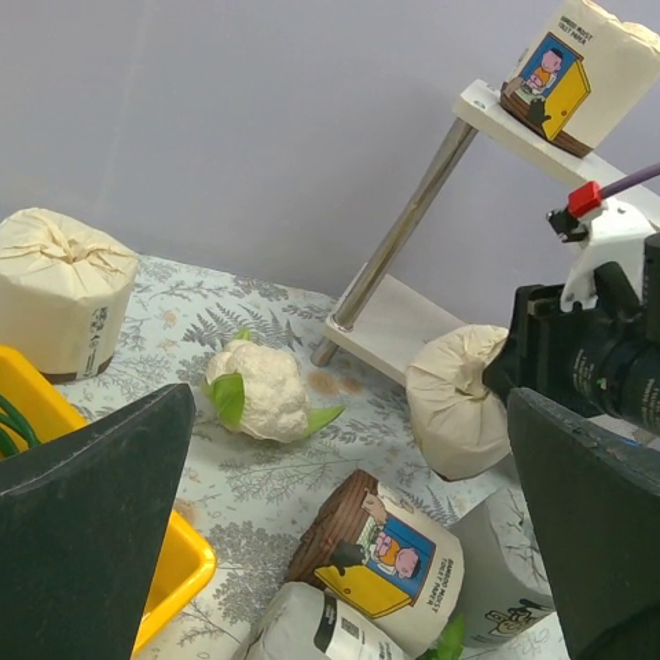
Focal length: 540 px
(1) Which side of the image, right or left, is nearer to the labelled cream roll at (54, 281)?
Solution: left
(2) In a left-to-right scan of the image, is the labelled cream roll met after or before the midpoint?
Solution: before
(3) Compared with panning right, does panning the camera left carry less or more chance of the yellow tray at (189, 563) blocking the middle of the view?
Solution: more
